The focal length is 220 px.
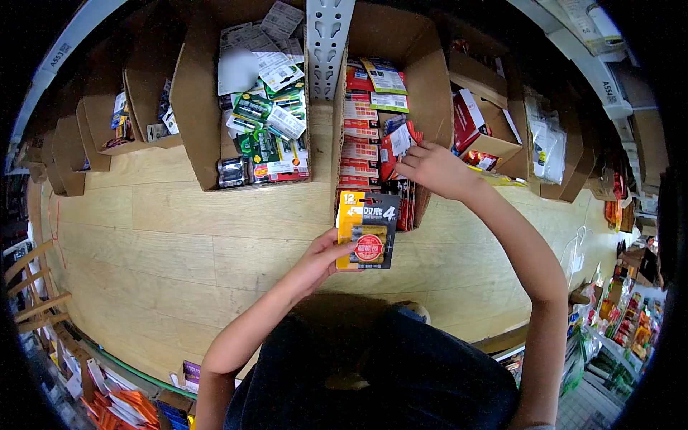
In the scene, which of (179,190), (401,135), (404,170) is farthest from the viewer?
(179,190)

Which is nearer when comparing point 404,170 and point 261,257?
point 404,170

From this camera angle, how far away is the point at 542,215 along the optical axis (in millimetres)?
546

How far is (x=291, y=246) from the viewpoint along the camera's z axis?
464 millimetres

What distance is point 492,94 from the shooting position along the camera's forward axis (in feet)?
1.244

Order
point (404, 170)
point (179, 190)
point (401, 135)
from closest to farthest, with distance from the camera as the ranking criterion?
point (404, 170) < point (401, 135) < point (179, 190)

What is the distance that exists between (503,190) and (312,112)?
0.578 metres

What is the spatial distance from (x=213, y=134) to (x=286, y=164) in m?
0.180

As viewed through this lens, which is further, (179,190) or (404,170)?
(179,190)

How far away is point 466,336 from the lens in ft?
1.851

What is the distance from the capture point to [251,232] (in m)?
0.456

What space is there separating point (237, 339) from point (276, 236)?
24.8 cm

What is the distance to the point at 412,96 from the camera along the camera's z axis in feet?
1.272

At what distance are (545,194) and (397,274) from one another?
671mm

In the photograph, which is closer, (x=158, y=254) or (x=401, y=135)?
(x=401, y=135)

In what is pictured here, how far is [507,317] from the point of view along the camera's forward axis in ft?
1.888

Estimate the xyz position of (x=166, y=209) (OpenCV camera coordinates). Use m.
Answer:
(-0.438, -0.034, 0.432)

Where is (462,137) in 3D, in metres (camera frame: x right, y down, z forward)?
(0.269, -0.186, 0.398)

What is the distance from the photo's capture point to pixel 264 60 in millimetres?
335

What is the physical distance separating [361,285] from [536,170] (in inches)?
22.41

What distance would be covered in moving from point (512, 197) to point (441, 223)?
31.9 cm

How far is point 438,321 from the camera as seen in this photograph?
542 mm

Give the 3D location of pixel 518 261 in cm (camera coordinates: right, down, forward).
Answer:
(23.6, 4.9, 21.5)
